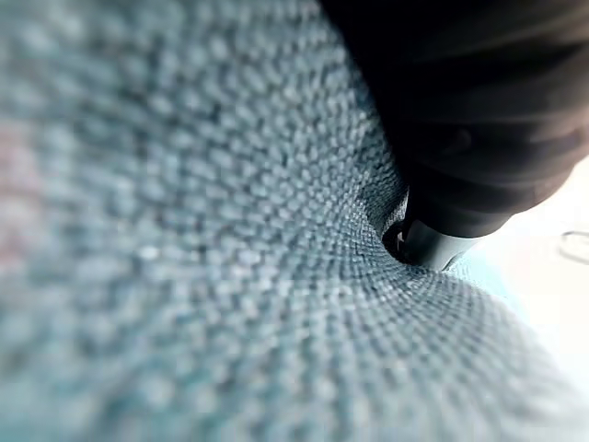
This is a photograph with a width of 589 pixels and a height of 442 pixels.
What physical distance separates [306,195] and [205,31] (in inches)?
1.37

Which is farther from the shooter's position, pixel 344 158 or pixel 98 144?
pixel 344 158

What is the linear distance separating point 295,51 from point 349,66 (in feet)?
0.046

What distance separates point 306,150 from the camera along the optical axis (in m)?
0.063

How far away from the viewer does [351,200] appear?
0.258 feet

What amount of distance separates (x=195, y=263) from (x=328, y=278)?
0.100ft

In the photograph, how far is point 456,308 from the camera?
73 millimetres

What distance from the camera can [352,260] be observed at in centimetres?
7.6

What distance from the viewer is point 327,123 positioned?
63 millimetres

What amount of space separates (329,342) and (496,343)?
40 millimetres

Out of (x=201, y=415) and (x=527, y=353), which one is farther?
(x=527, y=353)

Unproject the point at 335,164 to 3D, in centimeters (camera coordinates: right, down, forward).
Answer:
(0.8, -1.8, 7.0)

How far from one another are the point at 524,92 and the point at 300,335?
0.205 ft

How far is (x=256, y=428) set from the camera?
4.3cm

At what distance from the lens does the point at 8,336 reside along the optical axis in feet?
0.132

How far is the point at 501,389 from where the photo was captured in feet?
0.180

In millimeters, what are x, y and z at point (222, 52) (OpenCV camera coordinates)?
(-12, -29, 46)

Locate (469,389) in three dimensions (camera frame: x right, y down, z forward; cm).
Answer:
(3.1, 2.8, 5.4)

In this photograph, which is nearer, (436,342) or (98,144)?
(98,144)

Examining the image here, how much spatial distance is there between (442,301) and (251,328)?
0.051 metres

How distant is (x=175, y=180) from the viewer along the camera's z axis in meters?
0.047
